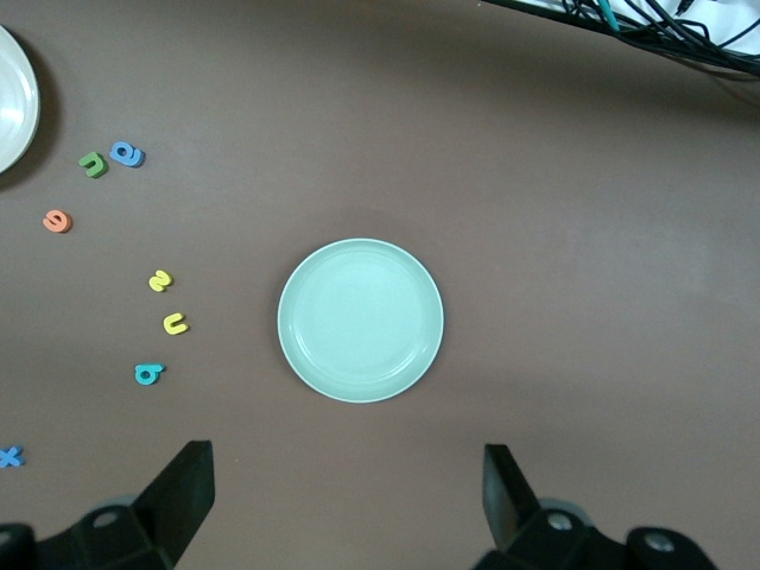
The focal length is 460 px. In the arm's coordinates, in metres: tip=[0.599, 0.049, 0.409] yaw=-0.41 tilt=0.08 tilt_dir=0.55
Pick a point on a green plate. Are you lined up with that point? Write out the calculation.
Green plate: at (360, 317)
Going straight down, the gripper lands at: (356, 319)
Gap right in the image ≈ 0.006 m
Gap up in the image ≈ 0.002 m
Image right, in the arm's axes = (cos(yaw), sin(yaw)) = (cos(-0.41), sin(-0.41)) = (0.917, -0.399)
Image up, in the arm's axes = (-sin(yaw), cos(yaw)) = (0.399, 0.917)
Move = gap right × image right + gap up × image up = 0.006 × (0.917, -0.399) + 0.002 × (0.399, 0.917) = (0.006, -0.001) m
New position = tip + move = (0.599, 0.049) + (0.006, -0.001) = (0.605, 0.048) m
Distance to move = √(0.006² + (-0.001)²) = 0.006 m
Lined up (within 0.02 m)? 0.006 < 0.02, so yes
